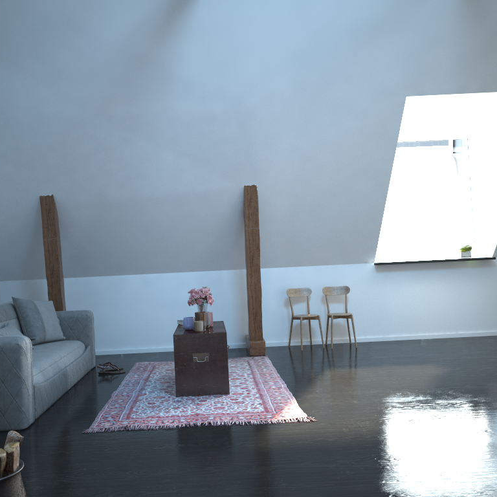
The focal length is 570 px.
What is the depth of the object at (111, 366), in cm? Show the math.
Edge pixels: (99, 371), (123, 369)
Physical size: about 24.2 cm
Size in pixels = sqrt((123 - 99)^2 + (371 - 369)^2) = 24 px
Depth = focal length * physical size / size in pixels = 570 * 24.2 / 24 = 574.8 cm
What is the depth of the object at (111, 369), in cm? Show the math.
Edge pixels: (97, 368), (123, 368)
Physical size: about 25.9 cm
Size in pixels = 123 - 97 = 26 px
Depth = focal length * physical size / size in pixels = 570 * 25.9 / 26 = 567.8 cm
